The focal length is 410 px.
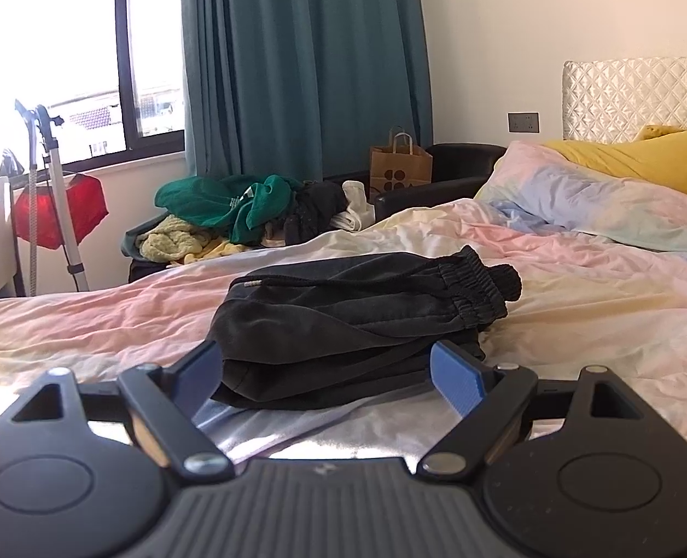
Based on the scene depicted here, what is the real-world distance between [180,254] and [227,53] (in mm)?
925

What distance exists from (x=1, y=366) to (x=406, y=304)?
0.593m

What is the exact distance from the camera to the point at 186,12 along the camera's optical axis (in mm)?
1435

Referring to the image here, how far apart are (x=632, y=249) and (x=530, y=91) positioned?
109.4cm

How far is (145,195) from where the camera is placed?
5.655 ft

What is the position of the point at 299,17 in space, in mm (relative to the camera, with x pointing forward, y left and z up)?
(1658, 202, 1238)

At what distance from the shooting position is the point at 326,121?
1.877 meters

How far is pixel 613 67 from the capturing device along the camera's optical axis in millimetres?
1004

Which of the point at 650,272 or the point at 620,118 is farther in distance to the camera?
the point at 620,118

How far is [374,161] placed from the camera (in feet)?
5.964

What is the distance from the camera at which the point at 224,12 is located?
152.0 cm

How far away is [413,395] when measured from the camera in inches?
15.44

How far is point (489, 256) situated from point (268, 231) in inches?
37.24

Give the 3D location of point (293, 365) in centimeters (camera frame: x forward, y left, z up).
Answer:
(38.6, 4.8, -8.3)

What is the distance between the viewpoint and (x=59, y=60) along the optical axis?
1460mm

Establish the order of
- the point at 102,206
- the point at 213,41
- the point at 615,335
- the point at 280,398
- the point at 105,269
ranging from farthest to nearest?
the point at 105,269 → the point at 213,41 → the point at 102,206 → the point at 615,335 → the point at 280,398

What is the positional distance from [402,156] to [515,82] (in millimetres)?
622

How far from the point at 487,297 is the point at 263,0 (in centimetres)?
182.7

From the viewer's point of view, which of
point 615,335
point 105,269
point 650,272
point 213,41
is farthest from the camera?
point 105,269

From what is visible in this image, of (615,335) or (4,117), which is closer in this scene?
(615,335)

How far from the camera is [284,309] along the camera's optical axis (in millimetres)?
418

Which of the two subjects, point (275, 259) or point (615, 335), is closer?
point (615, 335)

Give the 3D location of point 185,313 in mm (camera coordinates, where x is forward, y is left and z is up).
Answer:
(627, 253, -58)
